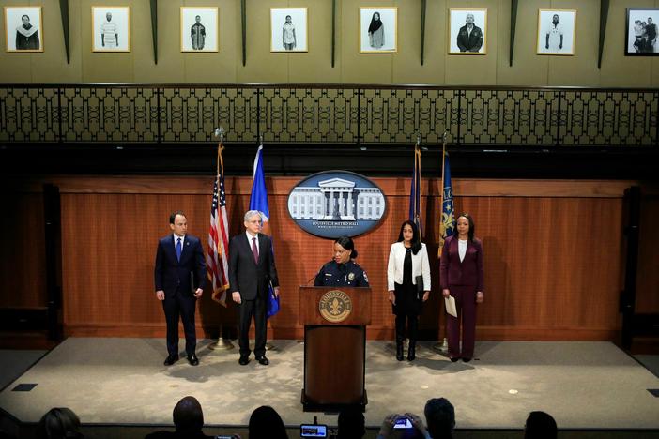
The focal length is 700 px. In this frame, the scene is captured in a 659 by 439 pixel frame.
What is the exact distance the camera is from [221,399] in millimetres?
6148

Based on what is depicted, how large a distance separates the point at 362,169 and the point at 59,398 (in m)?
4.12

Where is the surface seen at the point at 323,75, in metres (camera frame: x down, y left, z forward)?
(-2.19, 0.09, 10.55)

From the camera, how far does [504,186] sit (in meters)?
7.96

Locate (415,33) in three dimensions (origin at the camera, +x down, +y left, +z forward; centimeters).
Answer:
(-282, -130, 1052)

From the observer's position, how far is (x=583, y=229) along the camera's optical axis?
802 centimetres

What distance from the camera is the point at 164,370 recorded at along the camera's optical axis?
22.7 ft

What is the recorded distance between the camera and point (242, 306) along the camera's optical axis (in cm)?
707

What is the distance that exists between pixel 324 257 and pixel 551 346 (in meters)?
2.77

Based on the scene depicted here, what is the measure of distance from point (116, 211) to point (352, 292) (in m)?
3.60

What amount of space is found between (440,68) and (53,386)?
23.0 ft

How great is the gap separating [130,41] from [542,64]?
20.5 ft

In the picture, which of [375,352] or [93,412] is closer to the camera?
[93,412]

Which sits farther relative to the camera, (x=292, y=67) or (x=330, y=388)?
(x=292, y=67)

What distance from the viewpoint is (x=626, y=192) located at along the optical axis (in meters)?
7.95

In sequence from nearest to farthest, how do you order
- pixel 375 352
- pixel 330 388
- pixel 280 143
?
1. pixel 330 388
2. pixel 375 352
3. pixel 280 143

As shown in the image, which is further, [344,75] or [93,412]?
[344,75]

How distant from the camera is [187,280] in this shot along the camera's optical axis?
706cm

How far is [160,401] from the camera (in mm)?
6102

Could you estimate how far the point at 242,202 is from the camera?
26.4 ft

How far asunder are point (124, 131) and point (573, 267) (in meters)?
6.64

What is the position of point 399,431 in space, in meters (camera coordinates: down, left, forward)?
(1.12, -0.37, 3.68)

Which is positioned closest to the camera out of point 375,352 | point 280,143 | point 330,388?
point 330,388
